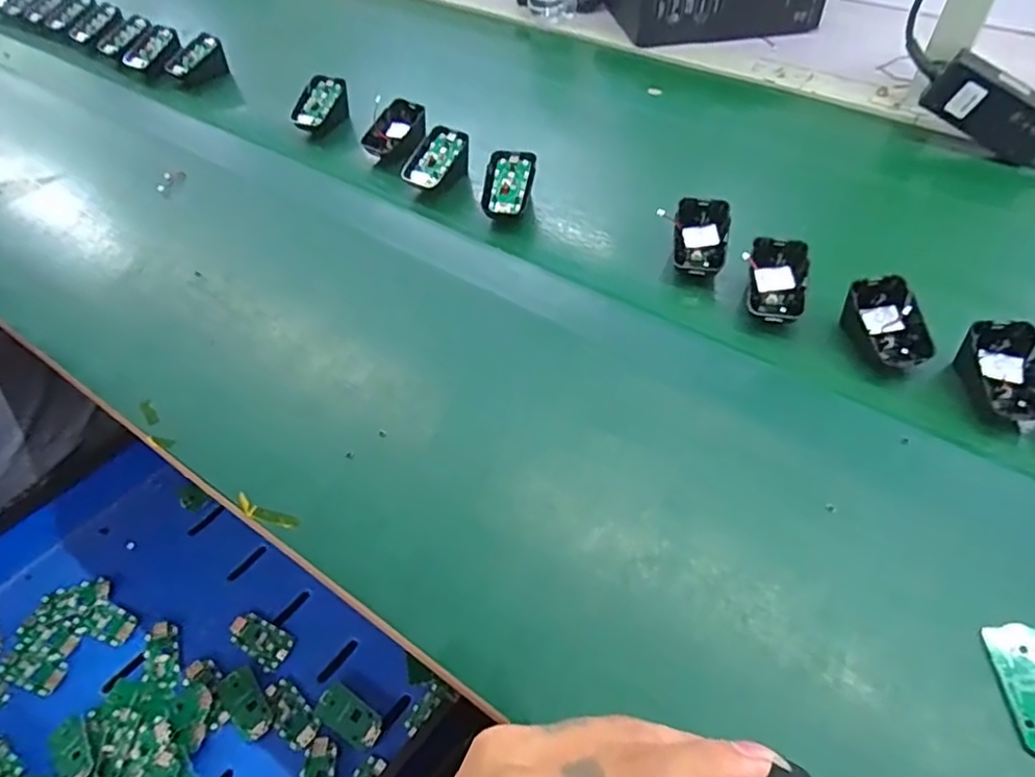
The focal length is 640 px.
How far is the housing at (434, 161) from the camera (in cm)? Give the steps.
Opposite edges: (401, 170), (467, 170)
Actual size ≈ 6.5 cm
Size in the image = 467 - 401 = 66 px
Distance = focal length · actual size / size in the image = 640 · 6.5 / 66 = 63.0 cm
